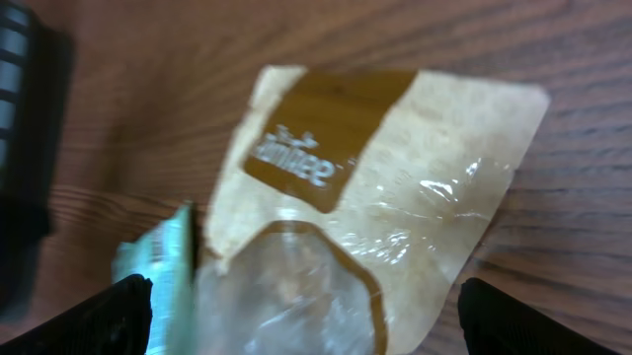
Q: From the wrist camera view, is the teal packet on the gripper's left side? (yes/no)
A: Yes
